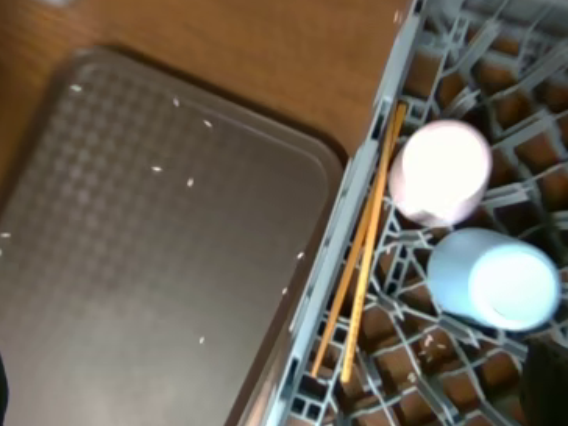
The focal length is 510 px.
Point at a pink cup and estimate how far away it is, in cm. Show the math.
Pixel: (440, 170)
Opposite edges: (399, 152), (483, 194)
Apparent size = √((483 − 399)² + (194 − 152)²) = 94 px
Actual size ≈ 6.2 cm
Distance from the camera = focal length × actual size / apparent size = 510 × 6.2 / 94 = 33.6 cm
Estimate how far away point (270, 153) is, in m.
0.455
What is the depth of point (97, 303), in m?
0.462
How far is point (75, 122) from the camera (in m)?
0.480
